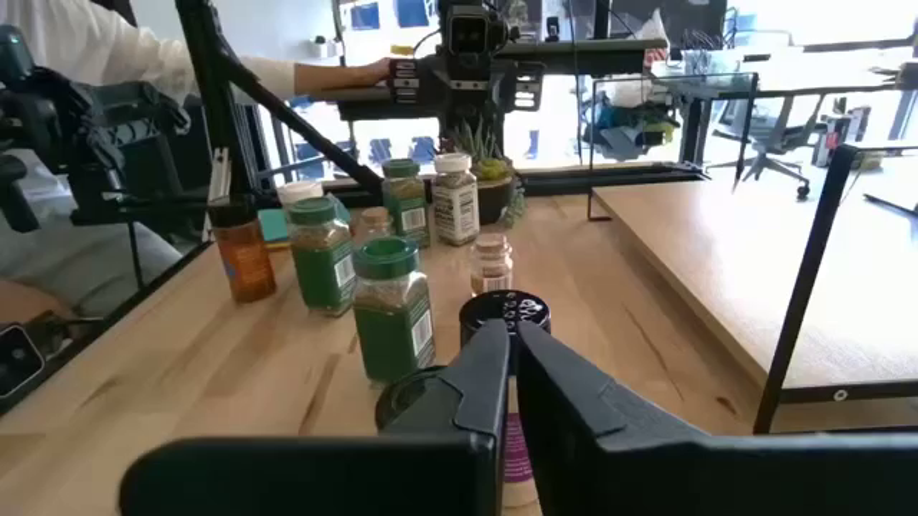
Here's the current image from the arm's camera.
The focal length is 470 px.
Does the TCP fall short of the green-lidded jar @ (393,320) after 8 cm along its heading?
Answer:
Yes.
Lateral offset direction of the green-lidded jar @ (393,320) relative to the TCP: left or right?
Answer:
left
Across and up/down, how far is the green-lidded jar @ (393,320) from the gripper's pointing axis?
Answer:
6.1 cm left; 9.2 cm down.
